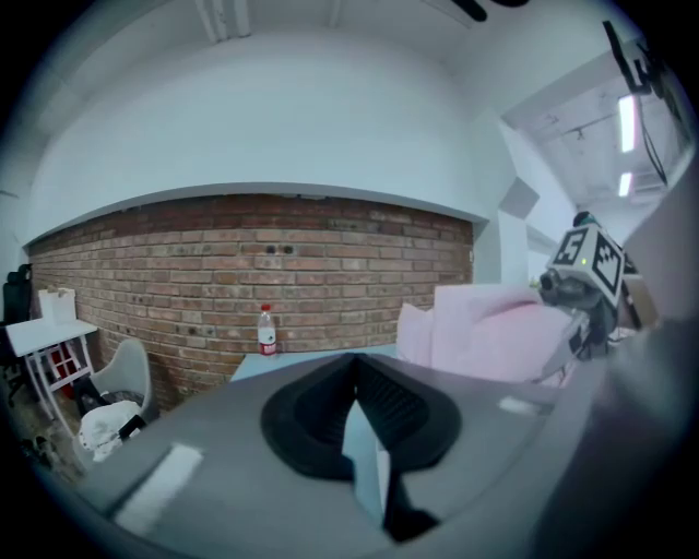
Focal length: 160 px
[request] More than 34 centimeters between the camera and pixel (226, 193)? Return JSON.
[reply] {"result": true}
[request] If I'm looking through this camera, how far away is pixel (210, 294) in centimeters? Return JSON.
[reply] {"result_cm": 56.7}
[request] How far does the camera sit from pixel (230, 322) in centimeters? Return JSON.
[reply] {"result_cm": 59.2}
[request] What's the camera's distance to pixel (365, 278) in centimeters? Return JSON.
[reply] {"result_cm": 73.8}
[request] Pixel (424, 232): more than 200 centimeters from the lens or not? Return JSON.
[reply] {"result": false}
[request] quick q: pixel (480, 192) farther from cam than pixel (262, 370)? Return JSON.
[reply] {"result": true}
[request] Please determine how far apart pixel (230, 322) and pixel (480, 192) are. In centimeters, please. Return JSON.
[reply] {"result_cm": 144.4}
